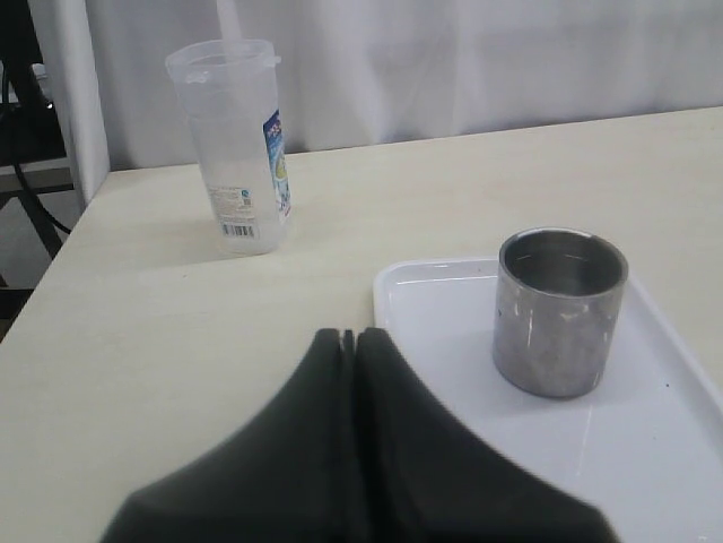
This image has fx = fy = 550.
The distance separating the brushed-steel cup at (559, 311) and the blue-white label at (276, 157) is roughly 26.4cm.
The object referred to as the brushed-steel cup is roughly 10.2cm long.
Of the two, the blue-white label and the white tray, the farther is the blue-white label.
